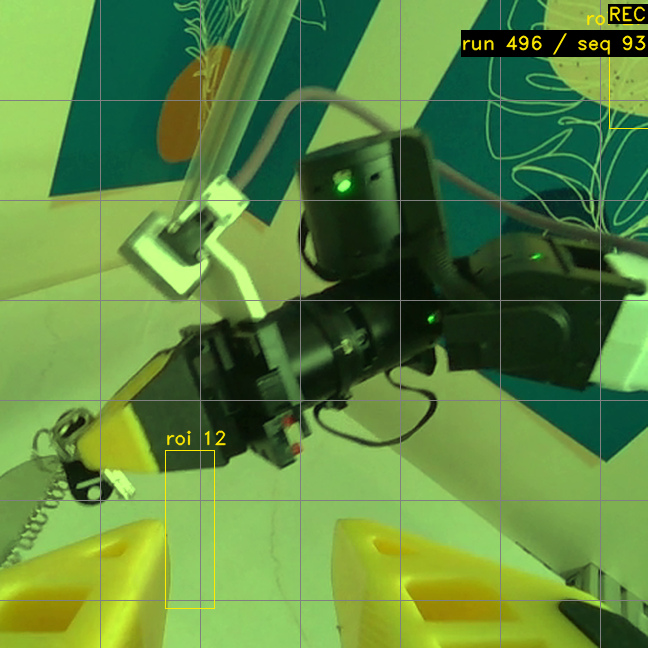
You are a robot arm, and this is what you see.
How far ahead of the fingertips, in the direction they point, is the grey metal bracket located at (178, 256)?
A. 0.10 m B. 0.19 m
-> B
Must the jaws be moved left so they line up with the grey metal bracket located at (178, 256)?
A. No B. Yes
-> B
